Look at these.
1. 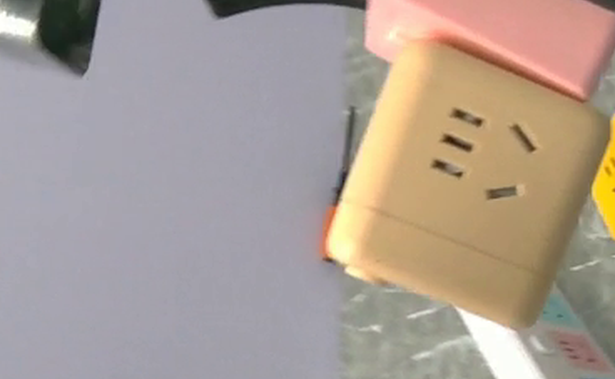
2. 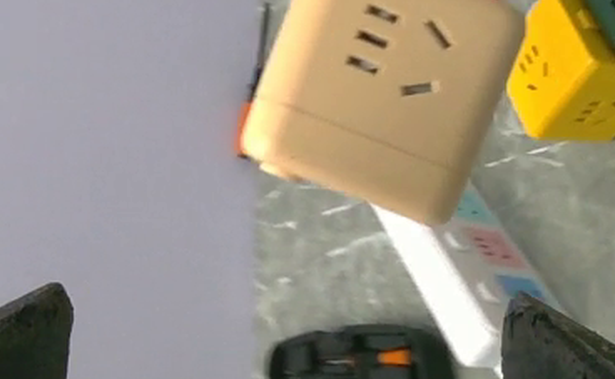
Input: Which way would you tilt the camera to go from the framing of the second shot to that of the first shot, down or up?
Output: up
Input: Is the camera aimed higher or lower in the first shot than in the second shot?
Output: higher
